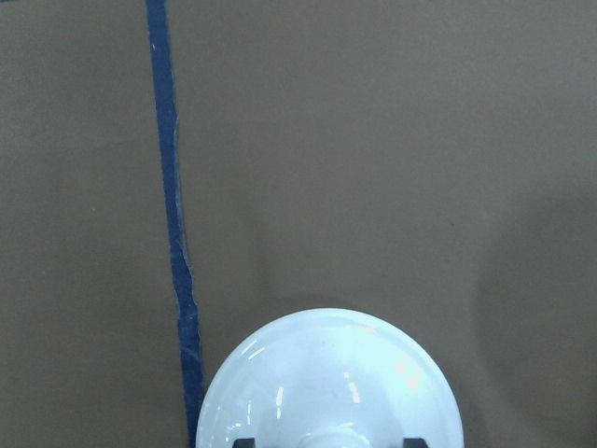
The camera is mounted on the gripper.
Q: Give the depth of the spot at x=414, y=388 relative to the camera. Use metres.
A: 0.175 metres.
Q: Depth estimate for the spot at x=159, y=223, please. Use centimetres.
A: 19.6 centimetres.
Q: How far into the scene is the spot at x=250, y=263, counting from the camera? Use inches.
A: 7.6 inches.
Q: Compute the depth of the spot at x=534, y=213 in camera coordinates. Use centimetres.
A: 19.7 centimetres.
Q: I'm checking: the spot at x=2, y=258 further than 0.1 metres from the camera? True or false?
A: True.
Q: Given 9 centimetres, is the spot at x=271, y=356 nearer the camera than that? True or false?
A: False.
